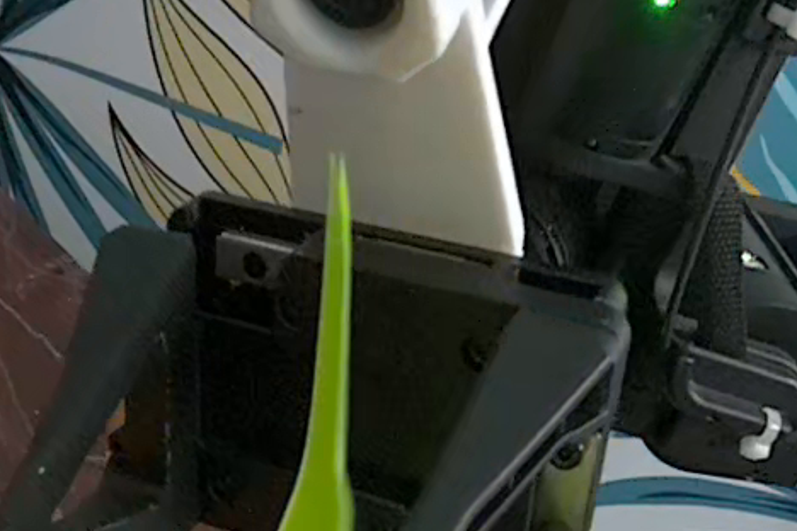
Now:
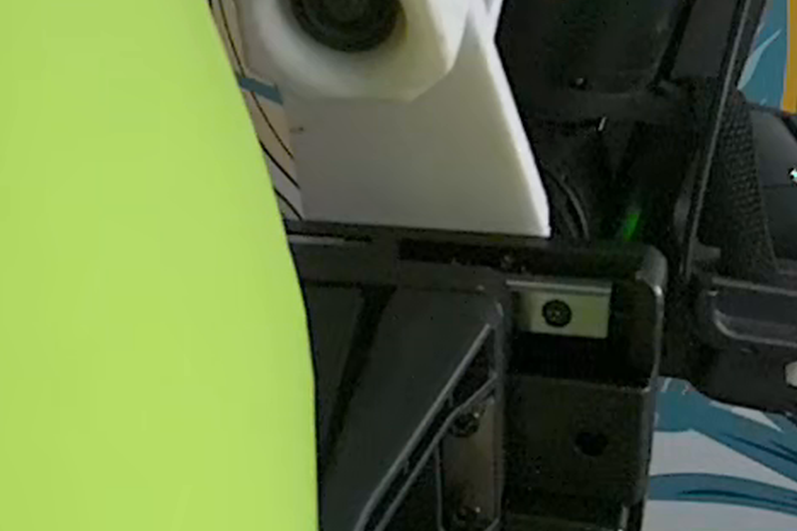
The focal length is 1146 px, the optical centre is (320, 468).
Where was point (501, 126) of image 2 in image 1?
moved
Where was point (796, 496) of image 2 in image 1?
[755, 494]
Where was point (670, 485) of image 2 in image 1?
[628, 490]
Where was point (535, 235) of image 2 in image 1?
moved
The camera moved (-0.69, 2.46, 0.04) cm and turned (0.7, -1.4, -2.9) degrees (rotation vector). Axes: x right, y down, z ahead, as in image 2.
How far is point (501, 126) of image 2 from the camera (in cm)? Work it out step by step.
Same point in image 1: it moved, so can't triangulate
Estimated depth: about 20.8 cm
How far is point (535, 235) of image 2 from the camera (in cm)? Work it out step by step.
Same point in image 1: it moved, so can't triangulate
Estimated depth: about 23.4 cm
